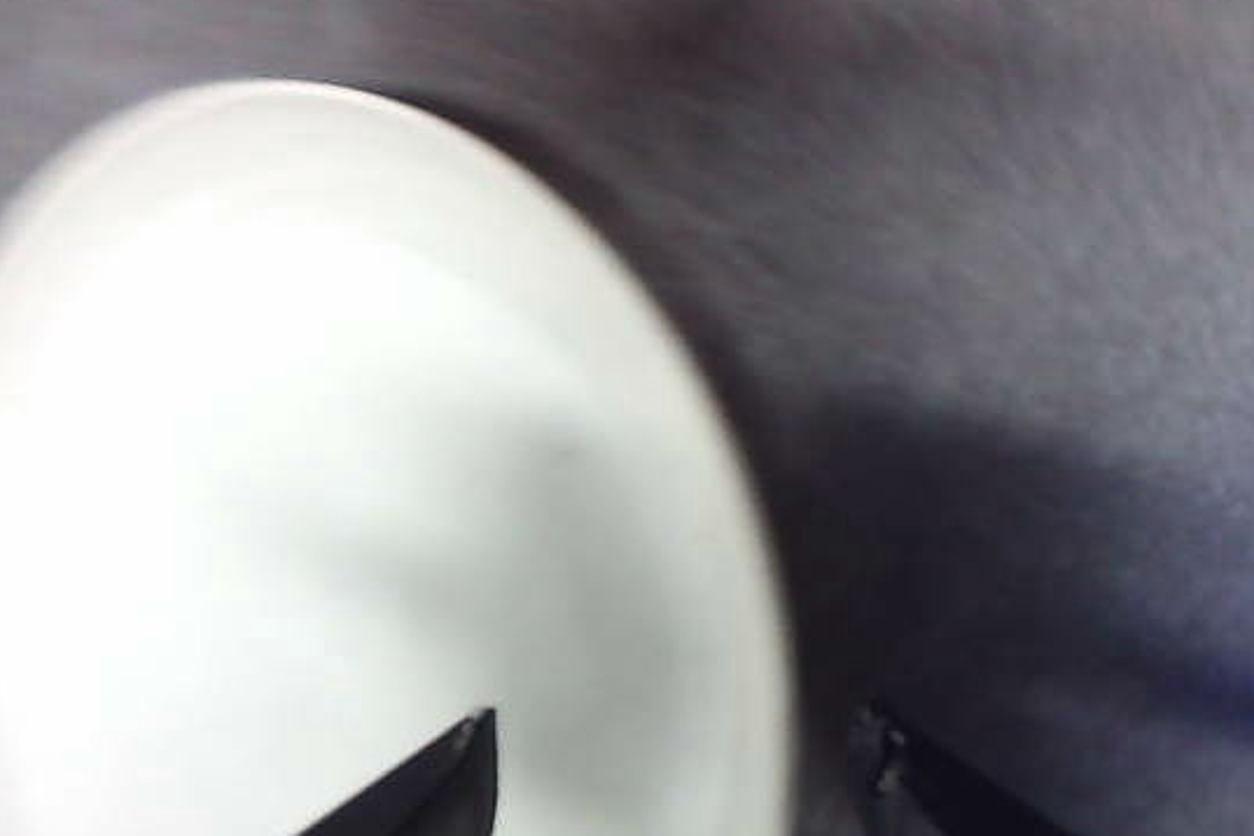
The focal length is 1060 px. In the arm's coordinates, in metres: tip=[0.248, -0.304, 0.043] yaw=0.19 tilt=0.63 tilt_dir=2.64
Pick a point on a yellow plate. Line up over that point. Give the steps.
Yellow plate: at (337, 482)
Where the gripper would land: (774, 711)
Offset right in the picture ~ -0.084 m
Offset up in the picture ~ 0.038 m
Picture right, in the arm's axes = (cos(yaw), sin(yaw)) = (cos(0.19), sin(0.19)) = (0.982, 0.189)
Picture up, in the arm's axes = (-sin(yaw), cos(yaw)) = (-0.189, 0.982)
Move = offset right * picture right + offset up * picture up = -0.084 * (0.982, 0.189) + 0.038 * (-0.189, 0.982) = (-0.090, 0.021) m
Target = tip + move = (0.248, -0.304) + (-0.090, 0.021) = (0.158, -0.283) m
Distance to move = sqrt((-0.090)**2 + 0.021**2) = 0.092 m
Lined up before moving (within 0.02 m)? 0.092 >= 0.02, so no
